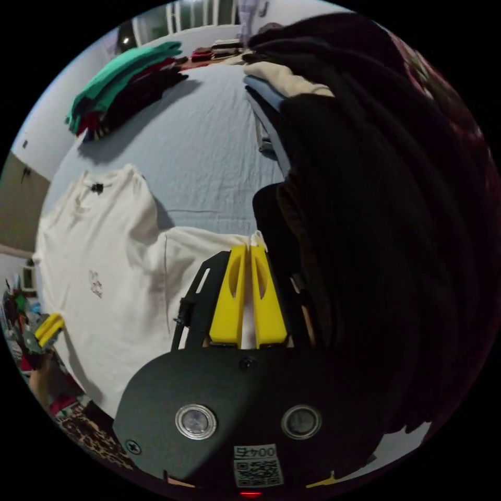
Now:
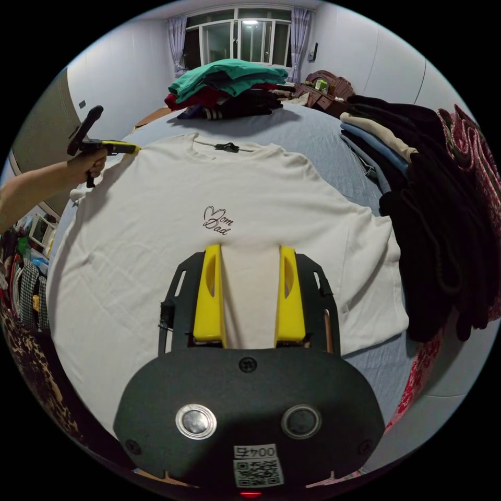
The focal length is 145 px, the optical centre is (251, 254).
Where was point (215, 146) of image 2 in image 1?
[92, 189]
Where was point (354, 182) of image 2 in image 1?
[226, 175]
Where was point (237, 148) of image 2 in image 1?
[102, 187]
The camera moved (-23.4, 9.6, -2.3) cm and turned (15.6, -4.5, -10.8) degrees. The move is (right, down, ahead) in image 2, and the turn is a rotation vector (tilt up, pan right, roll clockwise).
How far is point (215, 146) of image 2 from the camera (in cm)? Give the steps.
In image 1: (92, 189)
Lens distortion: too large to triangulate
Estimated depth ≈ 27.4 cm
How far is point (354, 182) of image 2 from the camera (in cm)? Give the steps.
In image 1: (226, 175)
Lens distortion: too large to triangulate
Estimated depth ≈ 25.4 cm
